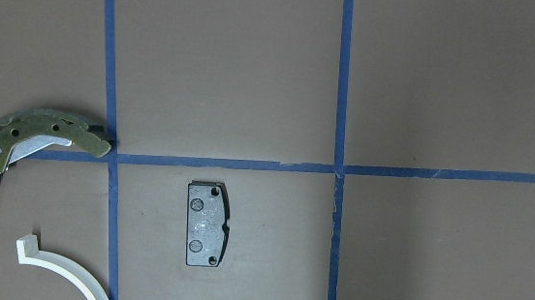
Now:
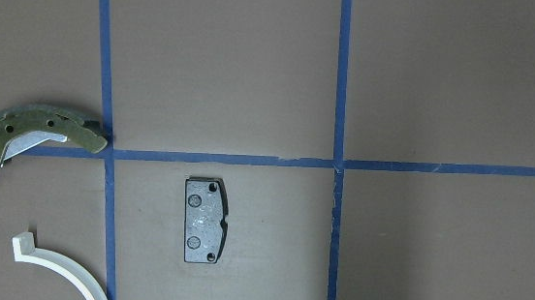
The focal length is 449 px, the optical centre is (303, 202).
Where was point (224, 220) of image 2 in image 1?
[226, 224]
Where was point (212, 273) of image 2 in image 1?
[214, 276]
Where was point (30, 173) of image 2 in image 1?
[35, 177]
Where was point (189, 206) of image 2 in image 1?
[191, 210]
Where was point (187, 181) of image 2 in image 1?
[189, 185]
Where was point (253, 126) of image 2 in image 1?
[255, 131]
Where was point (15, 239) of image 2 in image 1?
[19, 241]
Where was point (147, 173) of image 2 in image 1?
[150, 177]
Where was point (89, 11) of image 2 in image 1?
[95, 17]
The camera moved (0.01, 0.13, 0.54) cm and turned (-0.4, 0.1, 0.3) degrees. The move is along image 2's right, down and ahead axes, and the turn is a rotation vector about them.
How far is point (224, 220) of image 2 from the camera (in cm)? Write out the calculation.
In image 1: (226, 224)
Lens distortion: small
With the camera's turn undone = (226, 224) rotated by (0.4, -0.1, -0.3) degrees = (225, 221)
Shift in x = 225 - 224 = 1 px, too small to triangulate
Estimated depth ~ 47.6 cm
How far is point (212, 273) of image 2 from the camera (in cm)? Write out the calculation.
In image 1: (214, 276)
Lens distortion: small
With the camera's turn undone = (214, 276) rotated by (0.4, -0.1, -0.3) degrees = (214, 273)
Shift in x = 214 - 212 = 2 px, too small to triangulate
Estimated depth ~ 49.1 cm
